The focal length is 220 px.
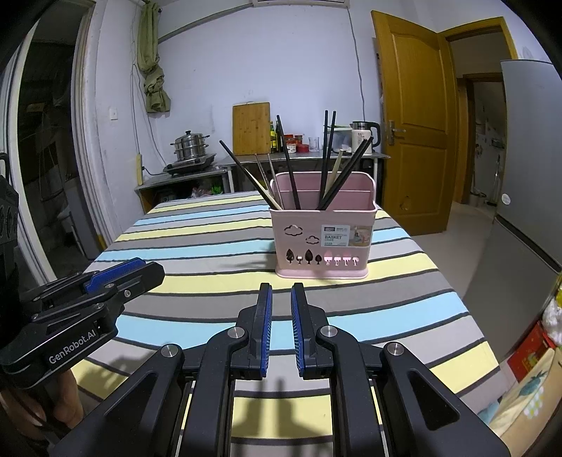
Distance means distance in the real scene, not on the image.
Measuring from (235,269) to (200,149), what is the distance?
1366 millimetres

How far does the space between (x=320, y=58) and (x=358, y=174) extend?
67.37 inches

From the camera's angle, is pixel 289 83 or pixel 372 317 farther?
pixel 289 83

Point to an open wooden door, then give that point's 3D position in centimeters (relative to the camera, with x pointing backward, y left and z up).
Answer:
(410,140), at (-130.4, -99.6, 72.5)

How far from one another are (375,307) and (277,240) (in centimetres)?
16.4

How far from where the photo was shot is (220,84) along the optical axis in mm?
1429

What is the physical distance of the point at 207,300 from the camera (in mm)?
293

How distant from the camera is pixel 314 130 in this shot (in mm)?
1617

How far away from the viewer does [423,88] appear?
1087 mm

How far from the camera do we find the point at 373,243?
384 millimetres

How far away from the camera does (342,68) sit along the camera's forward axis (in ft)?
4.432

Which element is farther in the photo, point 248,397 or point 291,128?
point 291,128

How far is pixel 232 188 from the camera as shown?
140.1cm

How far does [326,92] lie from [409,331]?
1.824 m

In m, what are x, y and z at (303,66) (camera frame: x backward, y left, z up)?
(-1.364, -0.199, 1.395)

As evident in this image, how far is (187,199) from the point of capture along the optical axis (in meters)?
0.760

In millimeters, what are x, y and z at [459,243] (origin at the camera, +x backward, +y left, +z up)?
(-1516, -1701, -63)

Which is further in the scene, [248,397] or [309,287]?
[309,287]
